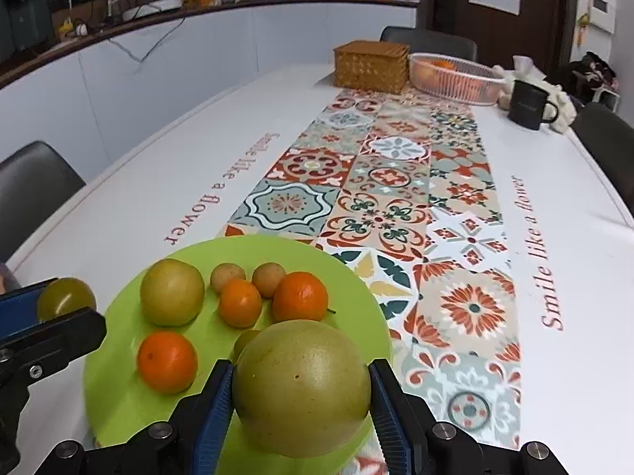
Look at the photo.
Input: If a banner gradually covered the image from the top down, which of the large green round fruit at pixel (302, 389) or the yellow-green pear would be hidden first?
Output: the yellow-green pear
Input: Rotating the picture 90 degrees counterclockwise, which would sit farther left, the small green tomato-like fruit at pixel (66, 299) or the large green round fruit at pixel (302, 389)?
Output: the small green tomato-like fruit
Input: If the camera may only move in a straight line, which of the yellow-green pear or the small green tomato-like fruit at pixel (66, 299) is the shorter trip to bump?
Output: the small green tomato-like fruit
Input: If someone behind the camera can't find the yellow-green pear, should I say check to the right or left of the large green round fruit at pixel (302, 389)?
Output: left
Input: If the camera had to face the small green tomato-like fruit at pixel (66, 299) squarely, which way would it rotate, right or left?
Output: left
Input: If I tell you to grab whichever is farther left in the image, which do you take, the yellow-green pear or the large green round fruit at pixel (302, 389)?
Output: the yellow-green pear
